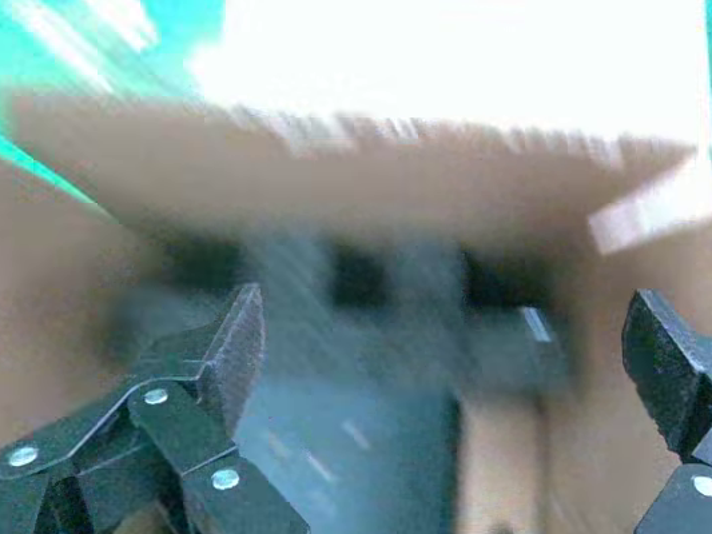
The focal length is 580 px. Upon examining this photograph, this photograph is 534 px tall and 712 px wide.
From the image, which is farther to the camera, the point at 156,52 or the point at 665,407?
the point at 156,52

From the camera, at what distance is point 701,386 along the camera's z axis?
10.7cm

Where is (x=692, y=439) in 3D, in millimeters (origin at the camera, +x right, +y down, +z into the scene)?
(69, 35, 112)

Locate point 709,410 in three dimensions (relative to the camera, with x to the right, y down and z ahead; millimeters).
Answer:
(68, 27, 104)

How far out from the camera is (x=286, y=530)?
7.5 centimetres

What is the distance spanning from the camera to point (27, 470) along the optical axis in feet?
0.298

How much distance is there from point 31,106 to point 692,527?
0.222 metres

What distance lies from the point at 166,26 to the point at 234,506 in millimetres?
435

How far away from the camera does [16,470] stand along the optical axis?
0.091 metres

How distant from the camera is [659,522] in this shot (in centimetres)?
7.2

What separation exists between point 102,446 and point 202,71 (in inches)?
15.19

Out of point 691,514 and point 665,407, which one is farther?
point 665,407

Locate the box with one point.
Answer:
(504, 467)

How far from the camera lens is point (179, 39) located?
44.0 cm

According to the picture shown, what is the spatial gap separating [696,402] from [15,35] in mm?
495

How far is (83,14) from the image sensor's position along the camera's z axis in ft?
1.451

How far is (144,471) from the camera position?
0.103 m
